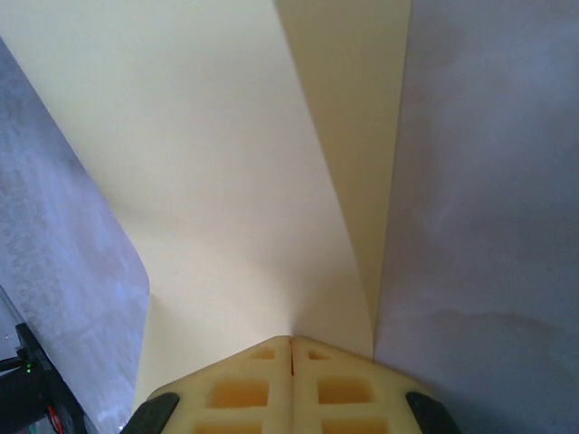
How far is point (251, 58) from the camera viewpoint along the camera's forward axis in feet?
0.25

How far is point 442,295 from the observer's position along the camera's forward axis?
0.203ft

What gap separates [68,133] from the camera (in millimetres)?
160

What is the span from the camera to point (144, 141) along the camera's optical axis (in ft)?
0.39

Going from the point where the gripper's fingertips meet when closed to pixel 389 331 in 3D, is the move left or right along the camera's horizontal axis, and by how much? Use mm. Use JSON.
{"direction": "right", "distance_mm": 19}

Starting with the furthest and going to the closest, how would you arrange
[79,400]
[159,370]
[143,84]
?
[79,400]
[159,370]
[143,84]

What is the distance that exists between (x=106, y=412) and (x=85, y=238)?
0.16 m

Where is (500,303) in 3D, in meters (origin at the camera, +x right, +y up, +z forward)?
(0.033, -0.013, 0.056)

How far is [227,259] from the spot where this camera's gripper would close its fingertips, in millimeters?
32

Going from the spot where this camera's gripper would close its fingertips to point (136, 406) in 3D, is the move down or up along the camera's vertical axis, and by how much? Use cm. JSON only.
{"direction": "down", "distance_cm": 7.3}

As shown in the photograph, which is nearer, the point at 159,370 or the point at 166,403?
the point at 166,403

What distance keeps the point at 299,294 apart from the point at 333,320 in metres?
0.01

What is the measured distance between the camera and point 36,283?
329 millimetres

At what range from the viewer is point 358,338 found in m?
0.08

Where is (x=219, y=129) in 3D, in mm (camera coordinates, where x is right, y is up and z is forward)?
(-18, 23, 89)

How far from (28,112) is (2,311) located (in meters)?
0.55

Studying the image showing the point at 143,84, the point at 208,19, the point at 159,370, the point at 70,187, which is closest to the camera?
the point at 208,19

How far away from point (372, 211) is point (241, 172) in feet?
0.12

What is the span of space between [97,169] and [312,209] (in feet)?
0.38

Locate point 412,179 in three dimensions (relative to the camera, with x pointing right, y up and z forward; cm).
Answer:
(2.1, 0.7, 6.0)

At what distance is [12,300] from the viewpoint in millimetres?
499

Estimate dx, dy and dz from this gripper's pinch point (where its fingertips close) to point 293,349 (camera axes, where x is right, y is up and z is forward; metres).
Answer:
(0.000, 0.006, -0.012)

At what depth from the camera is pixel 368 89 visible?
0.198 ft

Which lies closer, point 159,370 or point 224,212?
point 224,212

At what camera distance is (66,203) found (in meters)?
0.20

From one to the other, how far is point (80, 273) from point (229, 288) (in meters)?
0.16

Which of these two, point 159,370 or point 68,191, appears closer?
point 159,370
